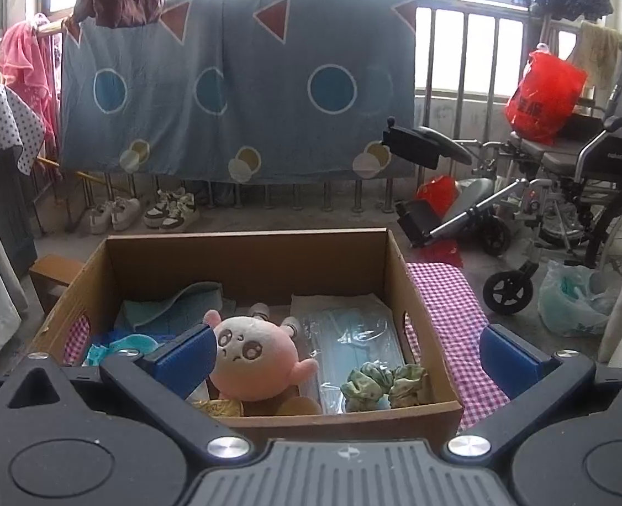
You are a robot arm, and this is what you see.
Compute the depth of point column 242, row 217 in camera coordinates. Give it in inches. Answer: About 71.7 in from the camera.
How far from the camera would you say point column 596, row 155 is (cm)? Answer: The camera is 90.1 cm from point column 596, row 155.
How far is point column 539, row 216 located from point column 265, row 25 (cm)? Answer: 124.2 cm
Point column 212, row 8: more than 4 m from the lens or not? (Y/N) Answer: N
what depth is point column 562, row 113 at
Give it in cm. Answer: 110.1 cm from the camera.
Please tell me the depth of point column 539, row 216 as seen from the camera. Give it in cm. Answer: Depth: 102.6 cm.
